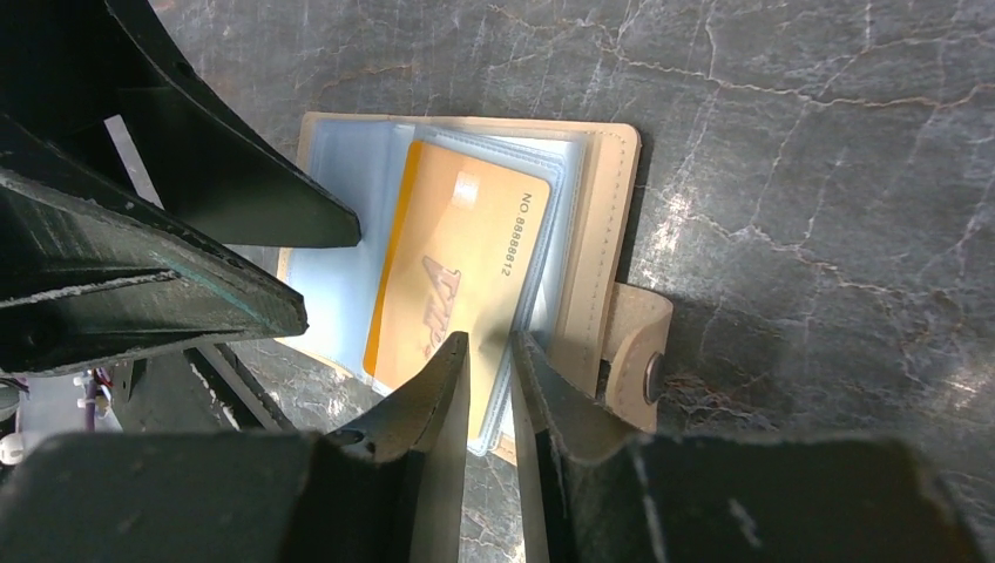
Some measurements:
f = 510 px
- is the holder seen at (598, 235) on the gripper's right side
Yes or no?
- yes
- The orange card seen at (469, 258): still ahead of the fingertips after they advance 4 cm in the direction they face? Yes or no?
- no
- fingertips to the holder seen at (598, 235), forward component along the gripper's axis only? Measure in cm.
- Still 1.3 cm.
